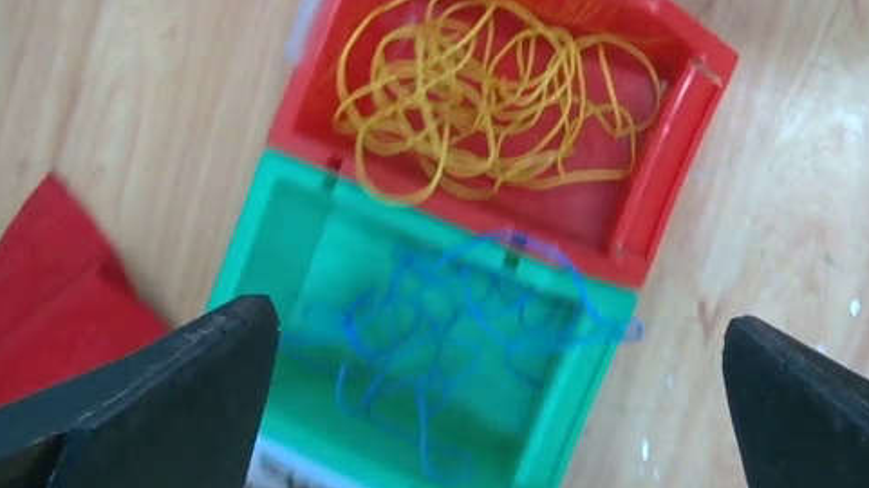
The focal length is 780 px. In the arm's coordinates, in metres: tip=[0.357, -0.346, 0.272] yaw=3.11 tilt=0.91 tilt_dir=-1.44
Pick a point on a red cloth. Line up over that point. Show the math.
Red cloth: at (53, 315)
Going straight down, the gripper lands at: (592, 273)
Gap right in the image: about -0.292 m
Gap up in the image: about -0.032 m
Image right, in the arm's axes = (cos(yaw), sin(yaw)) = (cos(3.11), sin(3.11)) = (-1.000, 0.032)
Image up, in the arm's axes = (-sin(yaw), cos(yaw)) = (-0.032, -1.000)
Move = gap right * image right + gap up * image up = -0.292 * (-1.000, 0.032) + (-0.032) * (-0.032, -1.000) = (0.293, 0.023) m
Goal = tip + move = (0.357, -0.346) + (0.293, 0.023) = (0.650, -0.323) m
Length of the move = sqrt(0.293^2 + 0.023^2) = 0.294 m
Lined up already (within 0.02 m)? 0.294 >= 0.02, so no
